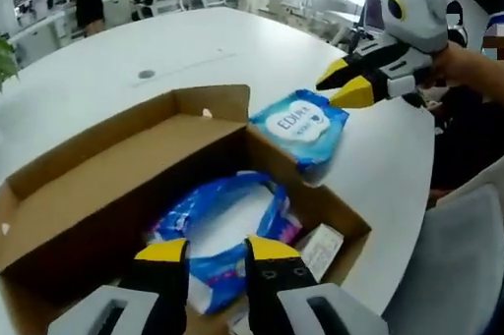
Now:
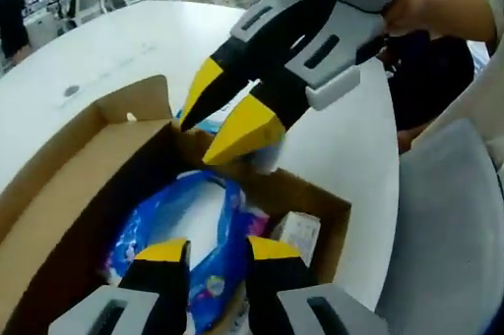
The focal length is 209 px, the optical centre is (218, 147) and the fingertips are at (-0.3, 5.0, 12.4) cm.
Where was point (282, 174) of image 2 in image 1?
[324, 190]
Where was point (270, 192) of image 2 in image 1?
[309, 204]
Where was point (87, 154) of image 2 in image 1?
[154, 135]
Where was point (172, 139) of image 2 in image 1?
[243, 141]
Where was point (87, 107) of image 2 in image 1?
[163, 94]
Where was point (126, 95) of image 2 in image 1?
[207, 93]
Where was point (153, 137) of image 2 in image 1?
[229, 134]
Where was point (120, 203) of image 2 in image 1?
[184, 180]
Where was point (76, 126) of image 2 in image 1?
[149, 107]
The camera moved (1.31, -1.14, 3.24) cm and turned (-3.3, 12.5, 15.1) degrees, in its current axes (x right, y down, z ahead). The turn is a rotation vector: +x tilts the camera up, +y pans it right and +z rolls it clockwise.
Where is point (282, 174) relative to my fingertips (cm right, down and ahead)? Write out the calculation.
Match in image 1: (324, 190)
Lens distortion: large, but it mostly cancels out here
Without the rotation = (324, 190) rotated by (3.3, -12.5, -15.1) degrees = (277, 154)
Parallax in y = 154 - 174 = -20 px
Pixels from centre = 154 - 147 = 7 px
Depth = (focal length × move down - pixels from centre × move ahead) / parallax = (209 × (-1.14) - 7 × 3.24) / (-20) = (-238.26 - 22.68) / (-20) = -260.94 / (-20) = 13.0 cm
Right of the camera ≈ 4.2 cm
Down from the camera ≈ 1.7 cm
From the fingertips = (right, down, depth) - fingertips = (4.2, 1.7, 13.0) - (-0.3, 5.0, 12.4) = (4.5, -3.3, 0.6) cm
Would the fingertips close on that exact spot? no
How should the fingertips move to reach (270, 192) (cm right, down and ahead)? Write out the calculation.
Match in image 1: (309, 204)
Lens distortion: large, but it mostly cancels out here
Without the rotation = (309, 204) rotated by (3.3, -12.5, -15.1) degrees = (267, 170)
Parallax in y = 170 - 192 = -22 px
Pixels from centre = 170 - 147 = 23 px
Depth = (focal length × move down - pixels from centre × move ahead) / parallax = (209 × (-1.14) - 23 × 3.24) / (-22) = (-238.26 - 74.52) / (-22) = -312.78 / (-22) = 14.2 cm
Right of the camera ≈ 3.7 cm
Down from the camera ≈ 3.1 cm
From the fingertips = (right, down, depth) - fingertips = (3.7, 3.1, 14.2) - (-0.3, 5.0, 12.4) = (4.0, -1.9, 1.8) cm
Would the fingertips close on that exact spot? no
